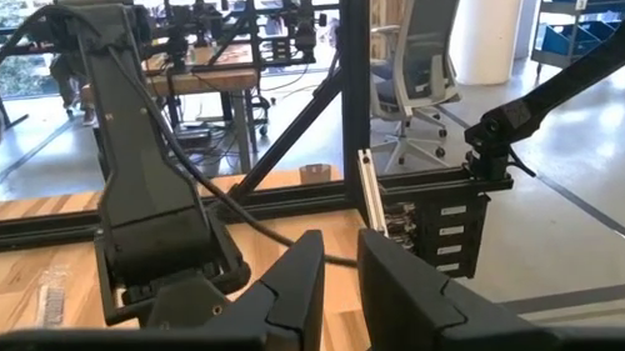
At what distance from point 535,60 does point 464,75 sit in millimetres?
802

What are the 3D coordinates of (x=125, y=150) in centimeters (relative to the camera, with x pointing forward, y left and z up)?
(27.3, 12.7, 1.7)

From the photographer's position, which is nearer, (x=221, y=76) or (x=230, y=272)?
(x=230, y=272)

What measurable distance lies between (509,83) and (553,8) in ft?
2.58

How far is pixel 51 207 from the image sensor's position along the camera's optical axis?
0.74 m

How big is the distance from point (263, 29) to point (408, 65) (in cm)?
81.6

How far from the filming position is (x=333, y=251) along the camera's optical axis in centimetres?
58.3

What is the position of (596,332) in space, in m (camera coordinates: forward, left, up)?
(0.036, -0.025, -0.014)

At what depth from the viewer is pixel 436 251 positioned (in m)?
0.74

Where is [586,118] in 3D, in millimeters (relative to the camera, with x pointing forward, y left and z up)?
(3423, -2316, 486)

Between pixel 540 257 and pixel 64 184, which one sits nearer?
pixel 540 257

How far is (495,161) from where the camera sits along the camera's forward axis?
0.70 metres

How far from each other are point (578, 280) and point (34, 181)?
3.21 meters

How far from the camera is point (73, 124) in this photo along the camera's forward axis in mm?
3790

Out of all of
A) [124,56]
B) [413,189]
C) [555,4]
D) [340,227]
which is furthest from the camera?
[555,4]

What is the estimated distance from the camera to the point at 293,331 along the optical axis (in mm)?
56

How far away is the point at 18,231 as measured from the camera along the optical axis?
652mm

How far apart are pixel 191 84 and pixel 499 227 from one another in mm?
1648

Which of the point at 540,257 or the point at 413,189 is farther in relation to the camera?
the point at 540,257

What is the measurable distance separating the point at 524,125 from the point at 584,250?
1571mm

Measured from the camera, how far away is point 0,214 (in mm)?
722

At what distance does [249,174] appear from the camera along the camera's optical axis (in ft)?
2.12

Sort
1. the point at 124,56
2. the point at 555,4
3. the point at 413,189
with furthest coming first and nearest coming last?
1. the point at 555,4
2. the point at 413,189
3. the point at 124,56
